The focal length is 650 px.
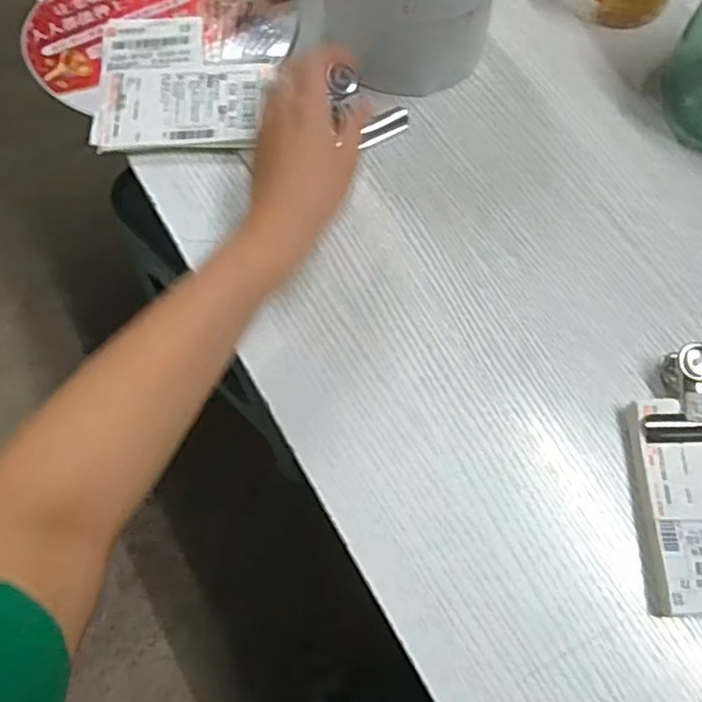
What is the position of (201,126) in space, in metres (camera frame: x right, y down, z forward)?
(-0.115, -0.175, 0.517)

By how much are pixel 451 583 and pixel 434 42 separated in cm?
38.8

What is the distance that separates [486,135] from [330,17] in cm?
15.4

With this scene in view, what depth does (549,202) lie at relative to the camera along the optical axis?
0.491 m

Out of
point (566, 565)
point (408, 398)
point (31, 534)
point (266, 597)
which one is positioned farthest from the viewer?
point (266, 597)

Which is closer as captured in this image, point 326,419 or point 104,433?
point 104,433

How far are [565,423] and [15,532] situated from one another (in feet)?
1.071

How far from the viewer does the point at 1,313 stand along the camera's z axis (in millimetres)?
1221

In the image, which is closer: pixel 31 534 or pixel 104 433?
pixel 31 534

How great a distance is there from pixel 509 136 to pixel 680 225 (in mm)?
150

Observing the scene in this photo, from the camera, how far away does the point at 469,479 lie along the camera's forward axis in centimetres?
41.6

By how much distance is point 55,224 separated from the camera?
1.366m

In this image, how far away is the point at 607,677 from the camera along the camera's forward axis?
1.214ft

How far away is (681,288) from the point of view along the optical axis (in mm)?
462

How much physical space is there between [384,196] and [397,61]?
0.329ft

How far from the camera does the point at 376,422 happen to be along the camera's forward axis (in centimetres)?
43.3

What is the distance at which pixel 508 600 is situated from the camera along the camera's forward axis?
38.9 centimetres

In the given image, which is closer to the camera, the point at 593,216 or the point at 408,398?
the point at 408,398

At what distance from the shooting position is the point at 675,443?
1.331 ft

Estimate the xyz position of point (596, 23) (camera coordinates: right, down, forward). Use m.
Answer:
(0.215, -0.285, 0.560)

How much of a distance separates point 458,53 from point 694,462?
0.353m

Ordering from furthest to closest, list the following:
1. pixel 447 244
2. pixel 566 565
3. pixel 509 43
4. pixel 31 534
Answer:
pixel 509 43 > pixel 447 244 > pixel 566 565 > pixel 31 534

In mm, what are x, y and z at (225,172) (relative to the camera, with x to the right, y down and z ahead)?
(-95, -137, 509)
